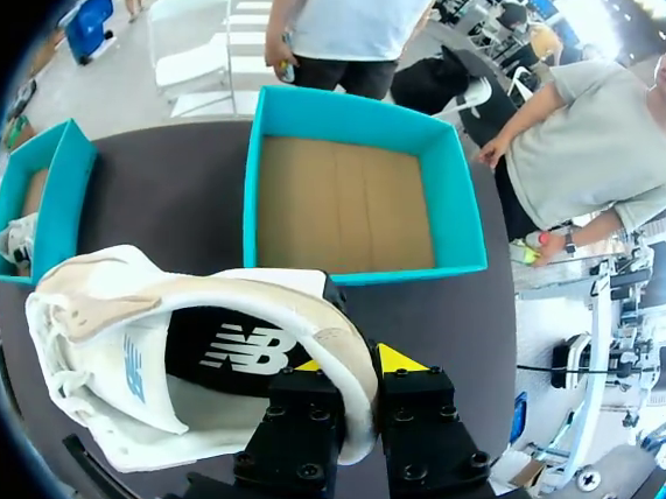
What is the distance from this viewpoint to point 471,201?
38.5 centimetres

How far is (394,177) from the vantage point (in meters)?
0.501

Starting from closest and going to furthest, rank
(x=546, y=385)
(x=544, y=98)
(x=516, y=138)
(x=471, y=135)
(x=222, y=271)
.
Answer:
(x=222, y=271), (x=544, y=98), (x=516, y=138), (x=471, y=135), (x=546, y=385)

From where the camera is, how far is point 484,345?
1.624 ft

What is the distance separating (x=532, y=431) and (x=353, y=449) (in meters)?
3.256

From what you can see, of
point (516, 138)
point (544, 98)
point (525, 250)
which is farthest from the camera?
point (525, 250)

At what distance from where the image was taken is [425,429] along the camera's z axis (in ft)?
0.189

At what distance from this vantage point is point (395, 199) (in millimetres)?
490

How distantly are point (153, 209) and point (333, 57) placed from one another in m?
0.578

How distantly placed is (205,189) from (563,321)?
3.511 m

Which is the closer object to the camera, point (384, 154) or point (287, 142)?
point (287, 142)

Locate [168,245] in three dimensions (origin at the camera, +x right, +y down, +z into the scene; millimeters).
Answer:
(-286, -9, 356)

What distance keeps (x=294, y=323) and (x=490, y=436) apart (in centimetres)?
78.9

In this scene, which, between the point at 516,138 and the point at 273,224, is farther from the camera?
the point at 516,138

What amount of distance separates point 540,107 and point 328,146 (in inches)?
25.43

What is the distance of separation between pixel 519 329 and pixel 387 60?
2.181 metres

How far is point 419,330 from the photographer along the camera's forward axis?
45.3 centimetres

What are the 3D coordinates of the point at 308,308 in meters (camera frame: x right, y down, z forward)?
(-0.009, 0.021, 0.086)

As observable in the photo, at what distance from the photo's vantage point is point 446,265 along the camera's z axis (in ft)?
1.492

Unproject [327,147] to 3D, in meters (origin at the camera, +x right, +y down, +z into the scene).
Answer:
(-0.016, -0.206, 0.467)

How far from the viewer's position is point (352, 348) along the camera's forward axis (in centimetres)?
8.2

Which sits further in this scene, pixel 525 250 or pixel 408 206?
pixel 525 250

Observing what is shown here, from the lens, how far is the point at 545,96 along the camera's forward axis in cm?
40.5
